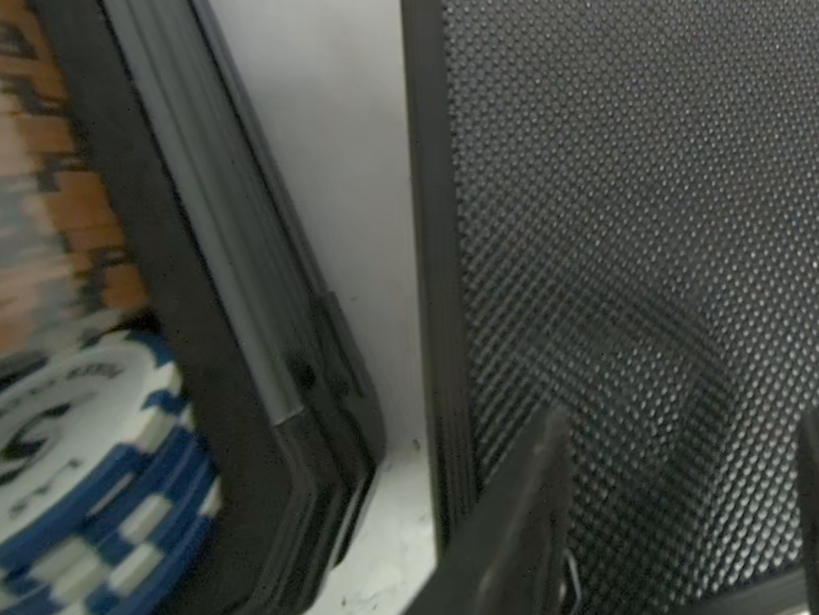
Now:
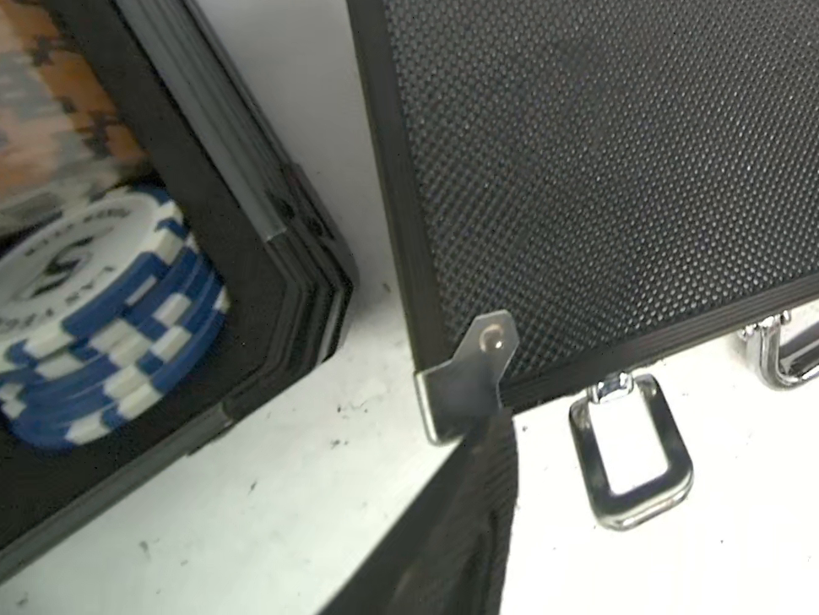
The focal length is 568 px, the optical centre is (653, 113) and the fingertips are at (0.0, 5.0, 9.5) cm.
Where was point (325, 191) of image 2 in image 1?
[359, 325]
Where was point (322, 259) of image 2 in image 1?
[341, 440]
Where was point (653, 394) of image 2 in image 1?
out of view
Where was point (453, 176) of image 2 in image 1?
[514, 354]
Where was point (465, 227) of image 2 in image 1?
[522, 426]
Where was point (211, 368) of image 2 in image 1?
[185, 597]
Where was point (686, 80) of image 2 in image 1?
[803, 235]
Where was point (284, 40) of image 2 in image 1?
[336, 136]
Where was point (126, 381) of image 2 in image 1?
out of view
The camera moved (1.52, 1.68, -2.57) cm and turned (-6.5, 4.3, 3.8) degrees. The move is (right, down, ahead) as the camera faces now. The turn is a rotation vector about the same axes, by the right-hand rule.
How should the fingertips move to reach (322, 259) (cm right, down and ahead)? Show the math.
In image 1: (341, 440)
Lens distortion: small
Without the rotation = (341, 440) rotated by (6.5, -4.3, -3.8) degrees = (324, 391)
Shift in y = 391 - 259 = 132 px
Pixels from centre = 391 - 113 = 278 px
Depth = (focal length × move down - pixels from centre × move ahead) / shift = (568 × 1.68 - 278 × (-2.57)) / 132 = (954.24 - (-714.46)) / 132 = 1668.7 / 132 = 12.6 cm
Right of the camera ≈ -7.3 cm
Down from the camera ≈ 3.1 cm
Offset = (right, down, depth) - fingertips = (-7.3, 3.1, 12.6) - (0.0, 5.0, 9.5) = (-7.3, -1.9, 3.1) cm
Is that point where the fingertips would close? no
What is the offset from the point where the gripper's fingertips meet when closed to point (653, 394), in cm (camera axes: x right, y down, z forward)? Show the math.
In image 1: out of view, so can't triangulate
Depth ≈ 16.7 cm
Right of the camera ≈ 0.0 cm
Down from the camera ≈ 7.7 cm
Offset = (right, down, depth) - fingertips = (0.0, 7.7, 16.7) - (0.0, 5.0, 9.5) = (0.0, 2.7, 7.2) cm
Is that point where the fingertips would close? no
